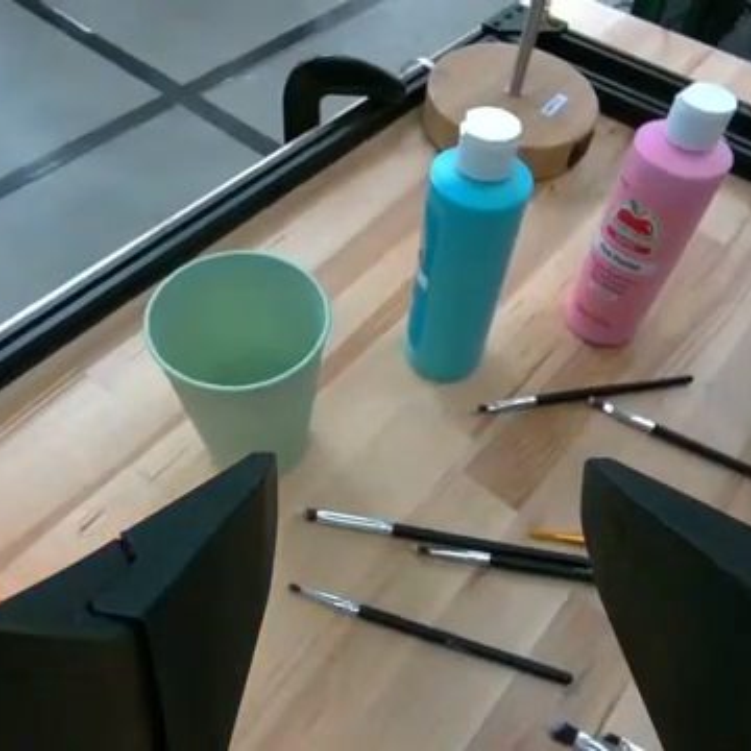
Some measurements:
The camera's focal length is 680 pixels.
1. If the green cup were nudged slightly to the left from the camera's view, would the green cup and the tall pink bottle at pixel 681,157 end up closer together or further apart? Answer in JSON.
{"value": "further apart"}
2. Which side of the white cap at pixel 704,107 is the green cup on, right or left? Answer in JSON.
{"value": "left"}
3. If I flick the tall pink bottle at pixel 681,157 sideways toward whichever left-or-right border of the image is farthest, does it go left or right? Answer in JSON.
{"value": "left"}
